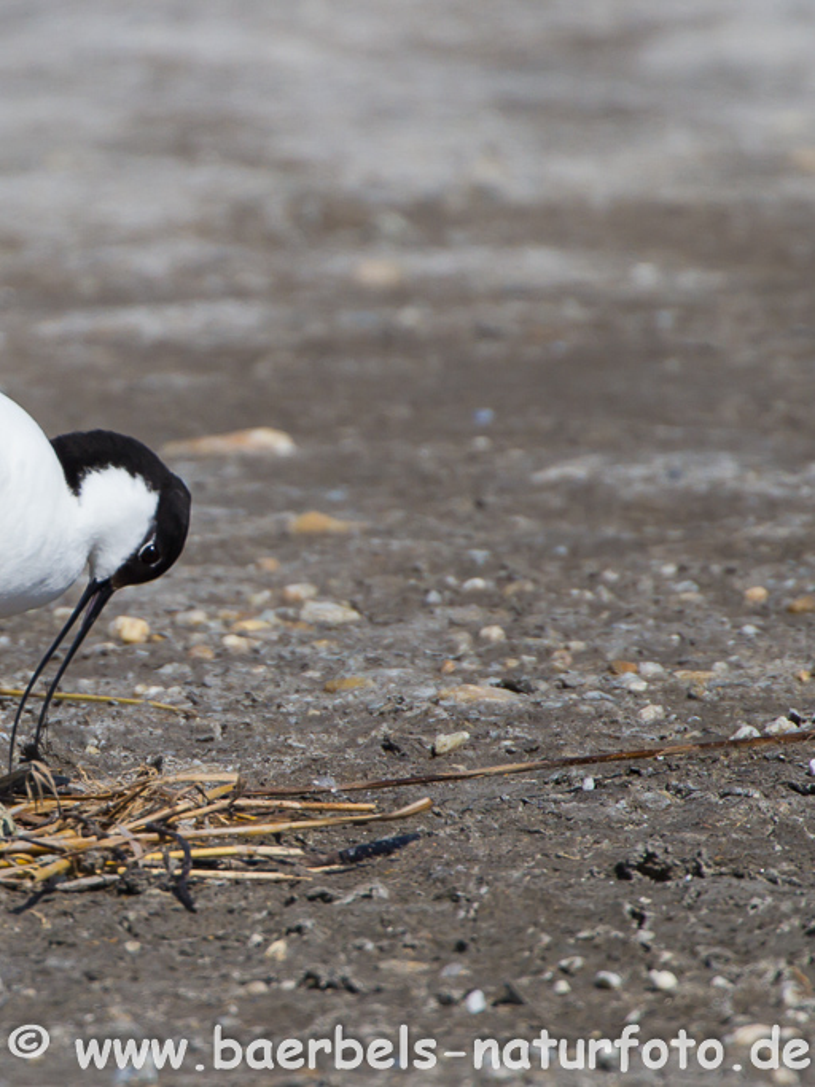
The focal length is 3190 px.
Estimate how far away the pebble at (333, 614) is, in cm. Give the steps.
Edges: (299, 611), (361, 617)
Actual size ≈ 21.3 cm
Size in pixels = √((361 - 299)² + (617 - 611)²) = 62 px
Distance from the camera = focal length × actual size / size in pixels = 3190 × 21.3 / 62 = 1095.9 cm
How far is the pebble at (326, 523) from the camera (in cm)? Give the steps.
Edges: (288, 524), (356, 524)
Actual size ≈ 26.4 cm
Size in pixels = 356 - 288 = 68 px
Distance from the camera = focal length × actual size / size in pixels = 3190 × 26.4 / 68 = 1238.5 cm
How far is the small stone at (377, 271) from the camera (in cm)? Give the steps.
Edges: (352, 273), (402, 273)
Actual size ≈ 29.4 cm
Size in pixels = 402 - 352 = 50 px
Distance from the camera = focal length × actual size / size in pixels = 3190 × 29.4 / 50 = 1875.7 cm
